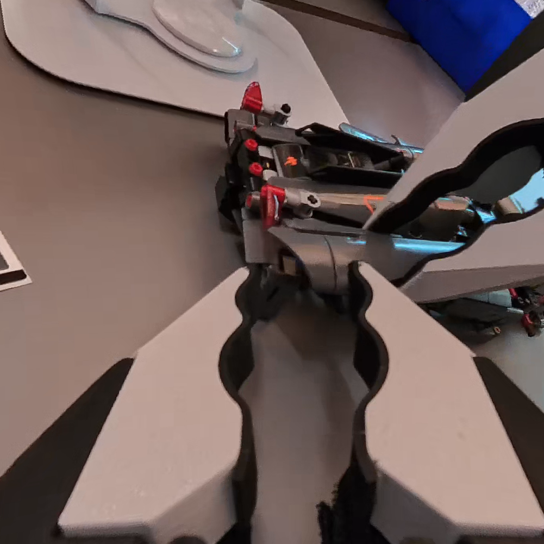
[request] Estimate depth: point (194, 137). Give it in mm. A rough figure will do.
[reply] 263 mm
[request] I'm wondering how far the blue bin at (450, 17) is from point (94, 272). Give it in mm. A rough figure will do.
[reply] 573 mm
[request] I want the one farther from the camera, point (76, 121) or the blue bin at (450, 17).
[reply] the blue bin at (450, 17)
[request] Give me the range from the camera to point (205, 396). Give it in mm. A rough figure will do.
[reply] 83 mm
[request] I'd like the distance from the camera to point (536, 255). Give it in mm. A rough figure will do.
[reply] 136 mm
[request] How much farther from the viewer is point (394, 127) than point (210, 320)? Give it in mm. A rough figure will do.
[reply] 300 mm
